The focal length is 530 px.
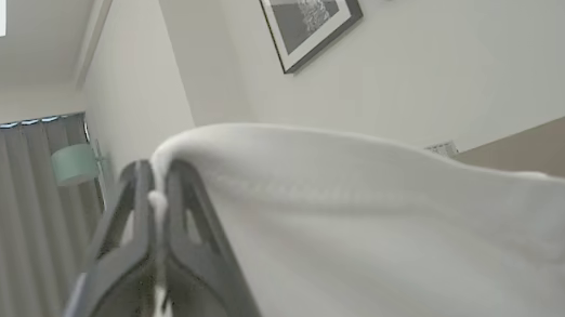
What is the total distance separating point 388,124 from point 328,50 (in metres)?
0.33

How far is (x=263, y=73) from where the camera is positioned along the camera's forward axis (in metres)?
2.10

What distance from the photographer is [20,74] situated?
3.47 m

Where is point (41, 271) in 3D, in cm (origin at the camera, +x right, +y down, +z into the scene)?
(-163.8, 79.0, 342.6)

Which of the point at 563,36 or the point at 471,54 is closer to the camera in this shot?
the point at 563,36

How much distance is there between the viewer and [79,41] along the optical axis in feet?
10.74

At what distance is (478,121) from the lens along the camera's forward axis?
1.35 metres

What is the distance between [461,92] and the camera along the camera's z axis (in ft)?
4.51

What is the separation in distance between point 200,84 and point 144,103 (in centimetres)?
55.7

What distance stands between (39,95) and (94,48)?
804 millimetres

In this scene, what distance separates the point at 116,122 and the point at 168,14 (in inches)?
45.90

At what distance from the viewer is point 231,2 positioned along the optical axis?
220.7 centimetres

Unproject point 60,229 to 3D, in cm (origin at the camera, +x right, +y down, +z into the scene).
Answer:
(-156.1, 51.9, 355.5)

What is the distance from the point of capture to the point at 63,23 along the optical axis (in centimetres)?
299.2

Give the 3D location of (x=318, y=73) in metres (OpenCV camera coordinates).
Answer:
(0.114, -0.285, 1.822)

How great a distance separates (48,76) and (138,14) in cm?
161.7

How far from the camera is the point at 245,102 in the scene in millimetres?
2202

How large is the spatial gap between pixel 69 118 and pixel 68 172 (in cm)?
80.9

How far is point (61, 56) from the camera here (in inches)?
134.05
